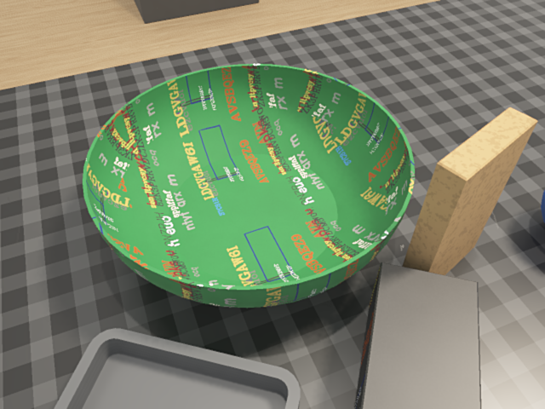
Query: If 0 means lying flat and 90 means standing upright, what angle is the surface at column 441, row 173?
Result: Approx. 90°.
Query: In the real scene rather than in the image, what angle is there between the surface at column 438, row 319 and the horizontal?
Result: Approx. 0°.
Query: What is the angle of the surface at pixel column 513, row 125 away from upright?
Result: Approx. 90°.
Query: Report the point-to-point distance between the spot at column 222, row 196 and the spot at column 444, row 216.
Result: Approx. 6.1 inches.
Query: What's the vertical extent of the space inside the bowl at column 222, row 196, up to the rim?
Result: Approx. 2.1 inches.
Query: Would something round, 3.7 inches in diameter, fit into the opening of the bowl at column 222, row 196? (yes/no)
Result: Yes.
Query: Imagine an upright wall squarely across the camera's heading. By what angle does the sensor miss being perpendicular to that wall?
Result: Approx. 42°.
